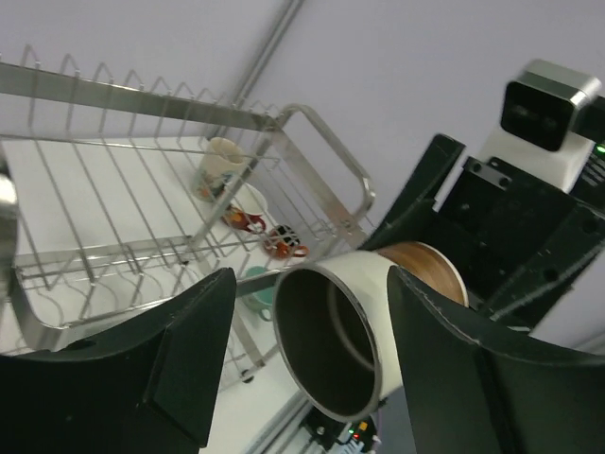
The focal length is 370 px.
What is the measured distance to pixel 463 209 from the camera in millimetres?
259

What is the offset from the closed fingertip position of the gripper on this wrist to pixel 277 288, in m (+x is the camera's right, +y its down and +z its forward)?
(-0.017, 0.012, 0.044)

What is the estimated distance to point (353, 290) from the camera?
0.531 feet

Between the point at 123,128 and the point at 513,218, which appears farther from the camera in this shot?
the point at 123,128

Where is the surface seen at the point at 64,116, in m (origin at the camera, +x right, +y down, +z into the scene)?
(-0.496, -0.226, 0.746)

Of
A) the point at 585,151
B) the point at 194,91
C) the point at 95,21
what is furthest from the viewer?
the point at 194,91

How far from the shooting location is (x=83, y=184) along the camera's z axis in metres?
0.727

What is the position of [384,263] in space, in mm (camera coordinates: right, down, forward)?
(39, 18, 188)

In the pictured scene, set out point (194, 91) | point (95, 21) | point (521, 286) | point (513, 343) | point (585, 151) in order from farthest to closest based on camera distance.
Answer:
point (194, 91)
point (95, 21)
point (585, 151)
point (521, 286)
point (513, 343)

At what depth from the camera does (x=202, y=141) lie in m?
1.082

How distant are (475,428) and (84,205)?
77.9cm

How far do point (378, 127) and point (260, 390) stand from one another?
626 mm

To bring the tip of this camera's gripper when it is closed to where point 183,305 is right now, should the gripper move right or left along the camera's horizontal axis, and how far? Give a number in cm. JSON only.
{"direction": "left", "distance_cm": 3.5}

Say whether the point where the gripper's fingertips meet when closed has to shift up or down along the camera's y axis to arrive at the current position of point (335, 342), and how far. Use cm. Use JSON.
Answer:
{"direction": "down", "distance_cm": 4.9}

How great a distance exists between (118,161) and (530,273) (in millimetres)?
851

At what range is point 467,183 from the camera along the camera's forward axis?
10.17 inches

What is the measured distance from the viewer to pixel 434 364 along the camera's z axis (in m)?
0.091

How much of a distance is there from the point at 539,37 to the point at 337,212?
54.6cm

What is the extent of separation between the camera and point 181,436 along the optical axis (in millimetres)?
91

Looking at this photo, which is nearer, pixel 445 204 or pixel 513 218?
pixel 513 218

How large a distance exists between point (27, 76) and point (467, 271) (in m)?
0.396

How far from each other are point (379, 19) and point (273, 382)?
799mm

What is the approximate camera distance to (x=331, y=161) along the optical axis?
963 millimetres

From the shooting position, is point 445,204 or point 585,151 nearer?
point 585,151

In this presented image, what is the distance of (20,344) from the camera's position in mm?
457

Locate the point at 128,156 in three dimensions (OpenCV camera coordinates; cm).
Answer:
(-41.8, -16.5, 85.5)

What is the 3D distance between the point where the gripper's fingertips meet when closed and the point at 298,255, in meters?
0.788
